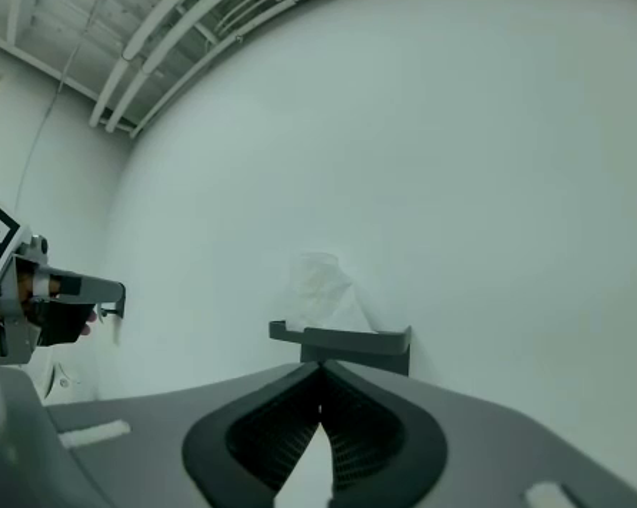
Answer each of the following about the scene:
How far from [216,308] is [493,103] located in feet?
2.39

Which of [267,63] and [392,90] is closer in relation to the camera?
[392,90]

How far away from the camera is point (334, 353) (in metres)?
0.33

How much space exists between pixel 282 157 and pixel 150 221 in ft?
2.46

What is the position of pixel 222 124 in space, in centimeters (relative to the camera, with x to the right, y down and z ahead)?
(-35.6, -47.6, 69.6)

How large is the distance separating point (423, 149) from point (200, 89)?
1384 mm

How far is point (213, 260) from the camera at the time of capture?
0.53 meters

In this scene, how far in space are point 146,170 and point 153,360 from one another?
1106mm

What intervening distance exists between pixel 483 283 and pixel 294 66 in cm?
80.3

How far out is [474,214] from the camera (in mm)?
275

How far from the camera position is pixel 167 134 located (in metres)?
1.05

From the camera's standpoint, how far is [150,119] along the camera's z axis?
1.56 metres

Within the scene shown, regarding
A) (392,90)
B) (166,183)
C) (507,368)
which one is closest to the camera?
(507,368)

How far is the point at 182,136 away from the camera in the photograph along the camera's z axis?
89.8cm

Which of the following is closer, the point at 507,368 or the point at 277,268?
the point at 507,368

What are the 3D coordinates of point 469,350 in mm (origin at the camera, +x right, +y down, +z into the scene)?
(208, 133, 246)

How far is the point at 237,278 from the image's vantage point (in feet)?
1.55

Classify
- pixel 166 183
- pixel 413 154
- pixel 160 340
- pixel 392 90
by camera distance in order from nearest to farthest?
pixel 413 154 → pixel 392 90 → pixel 160 340 → pixel 166 183

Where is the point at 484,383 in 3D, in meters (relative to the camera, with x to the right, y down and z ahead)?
(0.228, 0.177, 0.222)

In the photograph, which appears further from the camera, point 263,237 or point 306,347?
point 263,237

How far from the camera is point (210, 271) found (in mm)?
526

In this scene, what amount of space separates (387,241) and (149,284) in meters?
0.87

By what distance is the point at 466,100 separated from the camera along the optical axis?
306mm
